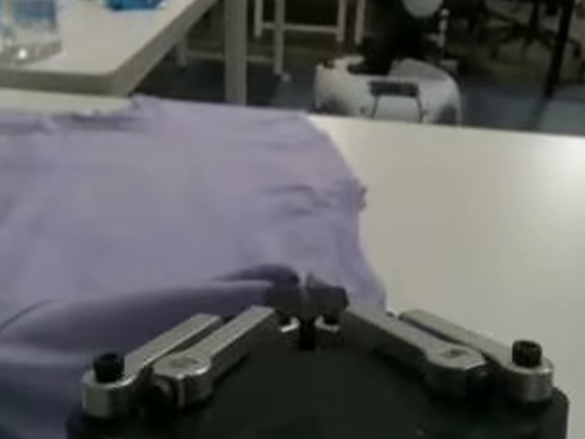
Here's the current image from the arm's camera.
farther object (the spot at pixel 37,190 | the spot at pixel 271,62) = spot at pixel 271,62
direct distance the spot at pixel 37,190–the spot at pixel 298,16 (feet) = 12
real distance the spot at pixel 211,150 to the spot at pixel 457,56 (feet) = 10
